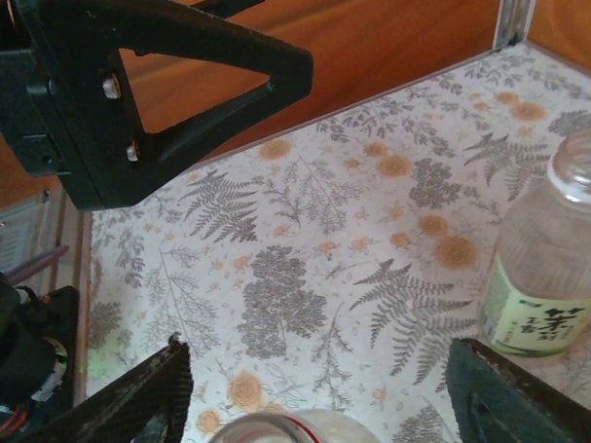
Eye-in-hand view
To get the bottle at pixel x=557, y=264 centred in the shot as soon as possible, should the camera turn left or right?
a) left b) right

b

Which way, left or right, would I slide the gripper in a photo edit to move it away from the bottle at pixel x=557, y=264?
a) right b) left

b

